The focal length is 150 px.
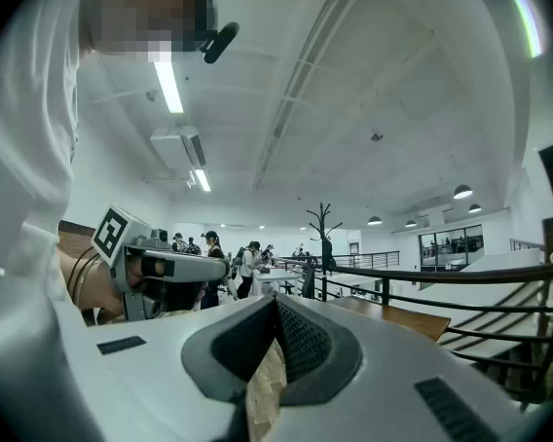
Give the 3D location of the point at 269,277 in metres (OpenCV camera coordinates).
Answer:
(-0.139, 1.092, 2.693)

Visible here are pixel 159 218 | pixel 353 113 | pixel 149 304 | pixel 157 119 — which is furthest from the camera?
pixel 159 218

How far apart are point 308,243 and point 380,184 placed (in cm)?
355.9

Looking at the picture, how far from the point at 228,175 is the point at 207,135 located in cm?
165.2

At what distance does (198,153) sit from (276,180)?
2.942 m

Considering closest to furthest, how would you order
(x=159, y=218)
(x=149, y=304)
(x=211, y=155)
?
(x=149, y=304)
(x=211, y=155)
(x=159, y=218)

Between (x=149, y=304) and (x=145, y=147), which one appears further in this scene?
(x=145, y=147)

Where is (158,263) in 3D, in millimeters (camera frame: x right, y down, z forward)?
(-144, 51, 146)

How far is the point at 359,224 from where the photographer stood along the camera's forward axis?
5.629m

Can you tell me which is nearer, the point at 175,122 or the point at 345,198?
the point at 175,122

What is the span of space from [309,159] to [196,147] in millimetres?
2762

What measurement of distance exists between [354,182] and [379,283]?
5312 millimetres

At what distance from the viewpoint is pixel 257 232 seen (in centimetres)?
554.6

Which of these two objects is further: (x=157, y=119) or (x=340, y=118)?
(x=340, y=118)

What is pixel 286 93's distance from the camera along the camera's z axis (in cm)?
178.5

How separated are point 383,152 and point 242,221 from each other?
4744mm

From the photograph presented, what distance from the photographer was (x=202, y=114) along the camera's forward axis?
6.878 feet

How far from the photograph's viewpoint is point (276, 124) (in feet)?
7.783

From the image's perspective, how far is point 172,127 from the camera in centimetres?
210.1

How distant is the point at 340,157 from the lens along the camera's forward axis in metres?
3.553

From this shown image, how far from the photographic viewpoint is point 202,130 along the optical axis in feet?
8.128

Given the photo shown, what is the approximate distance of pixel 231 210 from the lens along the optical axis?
5.046m

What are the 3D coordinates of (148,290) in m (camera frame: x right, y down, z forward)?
(-0.177, 0.095, 0.152)
